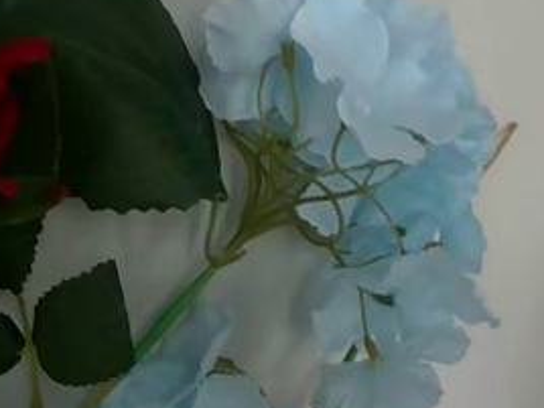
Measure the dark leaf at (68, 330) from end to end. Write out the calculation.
Actual size ≈ 2.9 cm
Edges: (33, 340), (126, 316)
Apparent size = √((126 − 33)² + (340 − 316)²) = 96 px
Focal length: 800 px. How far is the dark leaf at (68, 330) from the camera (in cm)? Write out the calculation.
Distance = focal length × actual size ÷ apparent size = 800 × 2.9 ÷ 96 = 24.2 cm
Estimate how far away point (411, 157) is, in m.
0.23
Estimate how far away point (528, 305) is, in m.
0.45
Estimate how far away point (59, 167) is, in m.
0.22
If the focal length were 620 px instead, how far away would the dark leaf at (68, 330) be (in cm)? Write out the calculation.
Distance = focal length × actual size ÷ apparent size = 620 × 2.9 ÷ 96 = 18.7 cm
